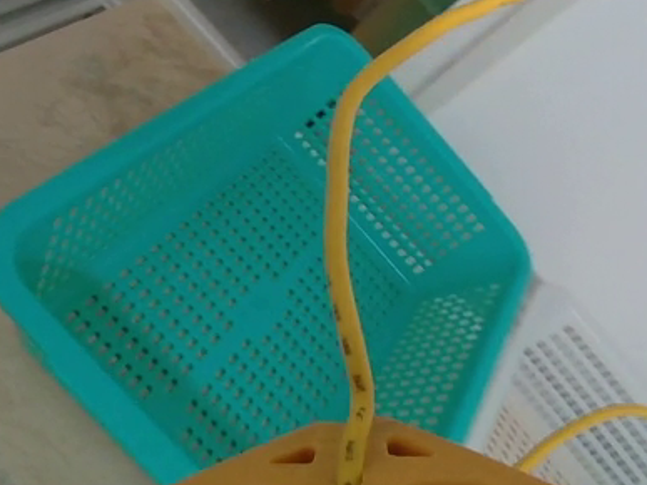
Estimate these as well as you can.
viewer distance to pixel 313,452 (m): 0.08
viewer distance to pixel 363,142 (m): 0.55
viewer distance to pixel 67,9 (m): 0.53
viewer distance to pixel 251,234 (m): 0.50
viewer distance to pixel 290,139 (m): 0.56
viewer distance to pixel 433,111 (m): 0.62
